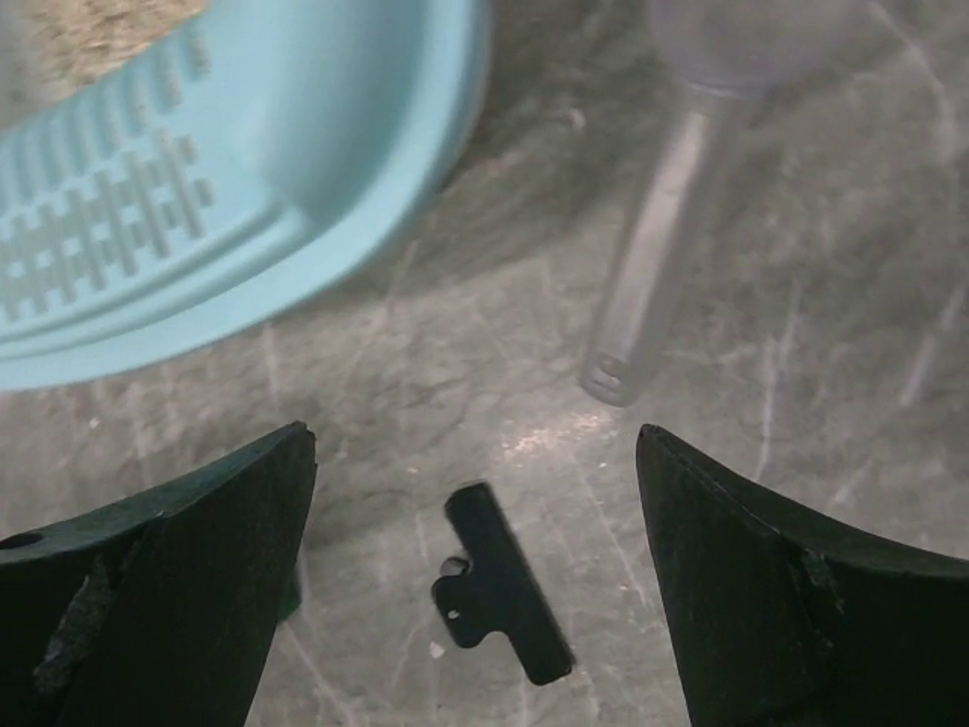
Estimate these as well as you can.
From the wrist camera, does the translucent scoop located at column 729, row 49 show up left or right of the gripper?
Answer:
Right, judging by the image.
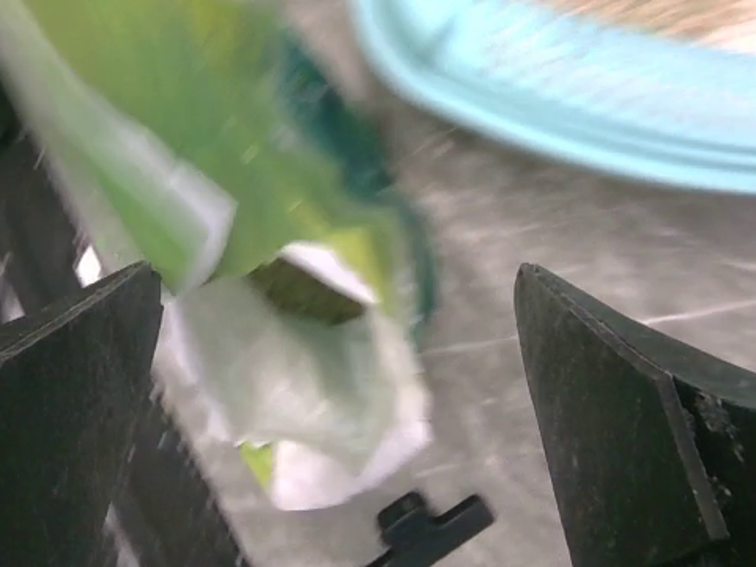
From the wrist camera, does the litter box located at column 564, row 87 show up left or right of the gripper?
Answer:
Right, judging by the image.
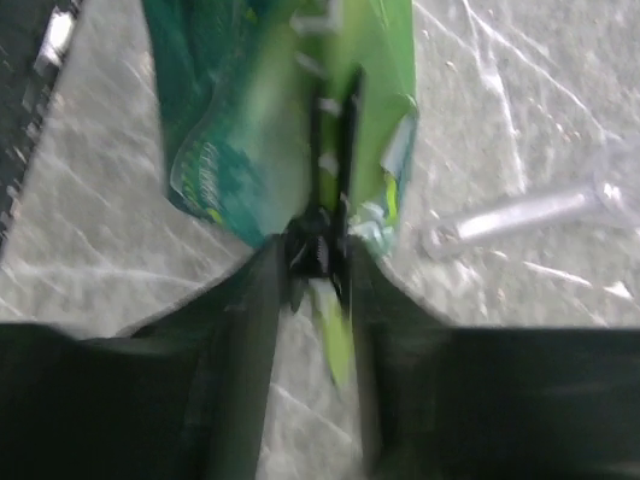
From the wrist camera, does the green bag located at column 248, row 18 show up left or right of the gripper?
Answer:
Left, judging by the image.
